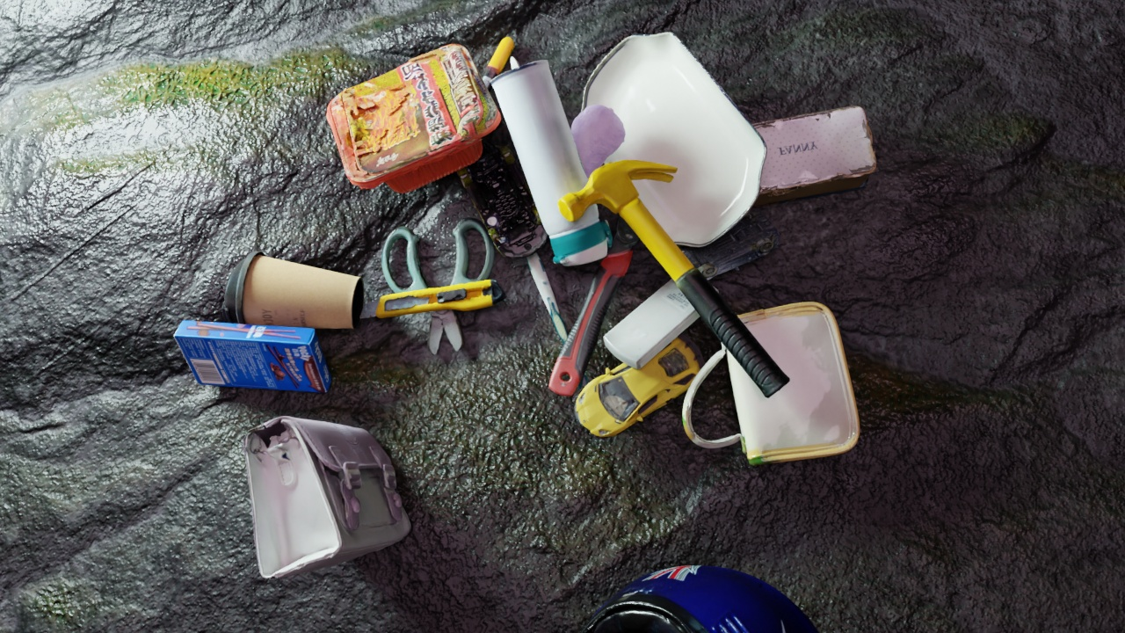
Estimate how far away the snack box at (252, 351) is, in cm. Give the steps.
Opposite edges: (181, 351), (326, 360)
True span across the view ≈ 16.4 cm
Apparent span = √((326 − 181)² + (360 − 351)²) = 145 px
Focal length ≈ 810 px
Depth = focal length × true span ÷ apparent span = 810 × 16.4 ÷ 145 = 91.6 cm
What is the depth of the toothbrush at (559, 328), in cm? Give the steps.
Opposite edges: (538, 254), (563, 395)
True span across the view ≈ 16.5 cm
Apparent span = √((563 − 538)² + (395 − 254)²) = 143 px
Depth = focal length × true span ÷ apparent span = 810 × 16.5 ÷ 143 = 93.5 cm
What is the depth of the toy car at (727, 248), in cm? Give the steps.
Opposite edges: (695, 266), (772, 226)
True span across the view ≈ 9.9 cm
Apparent span = √((772 − 695)² + (266 − 226)²) = 87 px
Depth = focal length × true span ÷ apparent span = 810 × 9.9 ÷ 87 = 92.2 cm
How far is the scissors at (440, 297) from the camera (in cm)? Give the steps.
Opposite edges: (458, 222), (458, 350)
True span across the view ≈ 15.2 cm
Apparent span = 350 − 222 = 128 px
Depth = focal length × true span ÷ apparent span = 810 × 15.2 ÷ 128 = 96.2 cm
